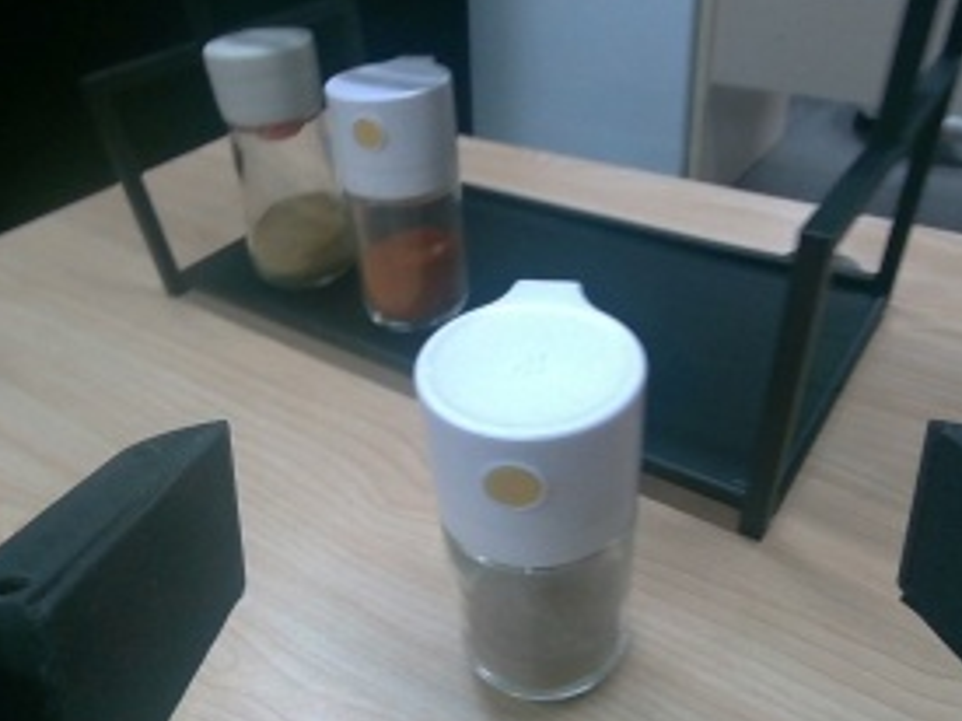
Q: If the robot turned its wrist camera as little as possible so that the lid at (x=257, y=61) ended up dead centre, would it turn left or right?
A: left
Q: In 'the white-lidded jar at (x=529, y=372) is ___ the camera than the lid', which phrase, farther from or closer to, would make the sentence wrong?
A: farther from
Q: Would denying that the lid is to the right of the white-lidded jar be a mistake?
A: no
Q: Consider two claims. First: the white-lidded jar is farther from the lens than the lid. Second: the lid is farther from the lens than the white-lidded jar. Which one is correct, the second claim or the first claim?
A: the second claim
